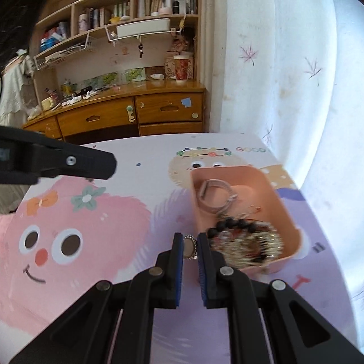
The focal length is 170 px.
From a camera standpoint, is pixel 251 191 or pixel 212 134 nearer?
pixel 251 191

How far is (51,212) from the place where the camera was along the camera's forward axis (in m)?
0.274

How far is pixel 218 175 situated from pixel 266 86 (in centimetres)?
34.5

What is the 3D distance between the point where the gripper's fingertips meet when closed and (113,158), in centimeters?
8.3

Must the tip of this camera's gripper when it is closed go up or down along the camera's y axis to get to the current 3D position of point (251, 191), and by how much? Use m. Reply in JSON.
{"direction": "up", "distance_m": 0.028}

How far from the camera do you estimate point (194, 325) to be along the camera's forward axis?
0.142 m

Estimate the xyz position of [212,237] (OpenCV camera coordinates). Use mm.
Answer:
(41, 74, 218)

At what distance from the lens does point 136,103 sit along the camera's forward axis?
0.766m

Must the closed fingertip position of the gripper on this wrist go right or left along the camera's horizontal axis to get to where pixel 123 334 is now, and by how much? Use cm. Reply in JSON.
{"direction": "left", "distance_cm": 2.7}

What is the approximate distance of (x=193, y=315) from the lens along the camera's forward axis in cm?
15.2

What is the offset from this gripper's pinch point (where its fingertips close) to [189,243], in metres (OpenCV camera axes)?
(-0.002, -0.002, -0.011)

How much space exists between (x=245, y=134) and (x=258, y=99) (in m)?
0.123

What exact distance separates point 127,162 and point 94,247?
0.710 ft

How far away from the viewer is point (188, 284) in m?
0.184

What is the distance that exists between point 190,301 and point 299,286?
0.151 m

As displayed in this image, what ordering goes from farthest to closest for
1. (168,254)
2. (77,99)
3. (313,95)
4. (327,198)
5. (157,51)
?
(157,51), (77,99), (313,95), (327,198), (168,254)

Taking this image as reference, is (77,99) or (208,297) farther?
(77,99)

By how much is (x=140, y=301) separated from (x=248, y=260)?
0.145 m

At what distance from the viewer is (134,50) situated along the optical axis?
0.969 meters

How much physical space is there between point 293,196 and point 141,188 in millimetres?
297

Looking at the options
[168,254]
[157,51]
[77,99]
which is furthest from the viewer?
[157,51]

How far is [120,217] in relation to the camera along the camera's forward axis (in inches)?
10.44

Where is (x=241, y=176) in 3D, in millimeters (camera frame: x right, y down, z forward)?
(106, -10, 297)

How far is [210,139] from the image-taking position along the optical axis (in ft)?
1.494

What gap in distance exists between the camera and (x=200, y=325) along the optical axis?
14.2 centimetres

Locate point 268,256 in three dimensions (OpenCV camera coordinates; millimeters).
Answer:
(92, 79, 154)

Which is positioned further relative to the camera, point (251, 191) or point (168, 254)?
point (251, 191)
